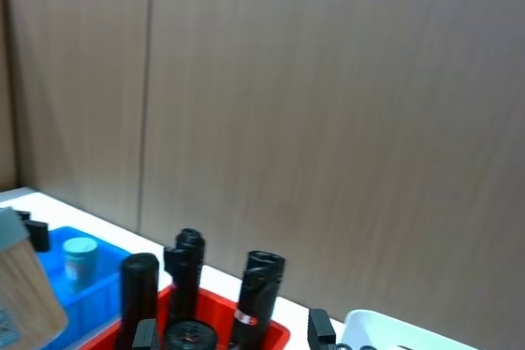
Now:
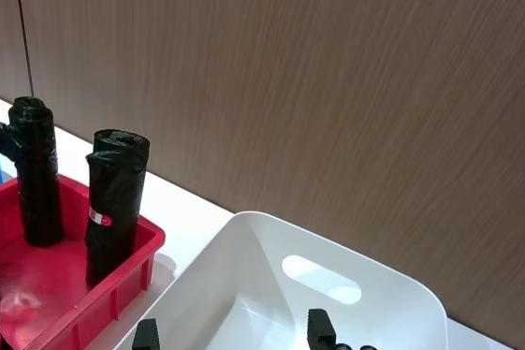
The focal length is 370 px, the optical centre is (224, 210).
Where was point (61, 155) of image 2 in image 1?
hidden
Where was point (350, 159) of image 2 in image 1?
[425, 265]
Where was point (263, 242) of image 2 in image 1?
[372, 336]
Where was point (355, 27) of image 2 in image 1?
[420, 169]
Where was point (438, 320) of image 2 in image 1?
out of view
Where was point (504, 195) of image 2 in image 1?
out of view
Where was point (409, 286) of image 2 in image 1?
out of view
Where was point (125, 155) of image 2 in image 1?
[272, 270]
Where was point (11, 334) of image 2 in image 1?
out of view
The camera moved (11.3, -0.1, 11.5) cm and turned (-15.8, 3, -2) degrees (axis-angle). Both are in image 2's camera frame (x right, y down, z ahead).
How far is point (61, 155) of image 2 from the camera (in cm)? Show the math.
Same point in image 1: hidden, so can't triangulate
Depth by eye ~ 57.0 cm
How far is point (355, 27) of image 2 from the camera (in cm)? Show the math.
Same point in image 1: (420, 169)
Lens distortion: small
Corrected for the turn = (420, 169) rotated by (15.8, -3, 2) degrees = (411, 69)
Shift in x = 411 - 355 = 56 px
Pixels from centre = 411 - 224 = 187 px
Depth = (focal length * move right - pixels from centre * move ahead) / shift = (370 * 11.3 - 187 * 11.5) / 56 = (4181 - 2150.5) / 56 = 2030.5 / 56 = 36.3 cm
